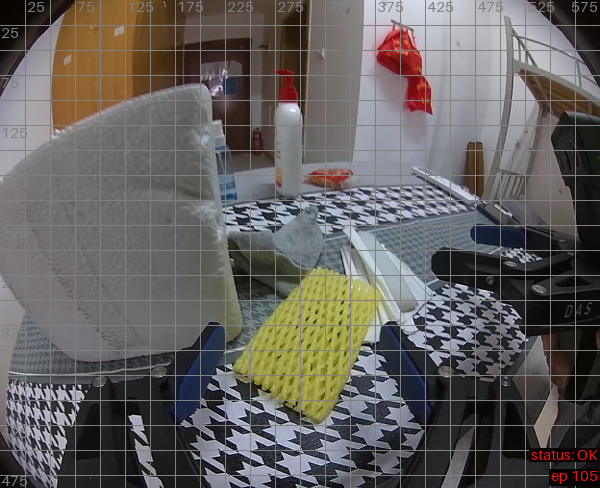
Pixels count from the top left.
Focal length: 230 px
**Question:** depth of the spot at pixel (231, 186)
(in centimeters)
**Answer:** Approximately 33.8 centimeters.

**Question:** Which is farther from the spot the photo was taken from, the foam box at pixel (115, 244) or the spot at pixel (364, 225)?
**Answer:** The spot at pixel (364, 225).

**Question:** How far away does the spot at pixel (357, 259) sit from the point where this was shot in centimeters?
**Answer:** Approximately 23.9 centimeters.

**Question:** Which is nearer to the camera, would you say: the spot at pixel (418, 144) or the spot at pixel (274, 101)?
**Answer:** The spot at pixel (418, 144).

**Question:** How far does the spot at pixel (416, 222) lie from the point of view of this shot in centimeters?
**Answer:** Approximately 30.9 centimeters.

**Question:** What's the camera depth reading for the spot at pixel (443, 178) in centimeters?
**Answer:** Approximately 45.1 centimeters.

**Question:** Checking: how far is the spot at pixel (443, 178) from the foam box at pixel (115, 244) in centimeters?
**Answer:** Approximately 59.2 centimeters.

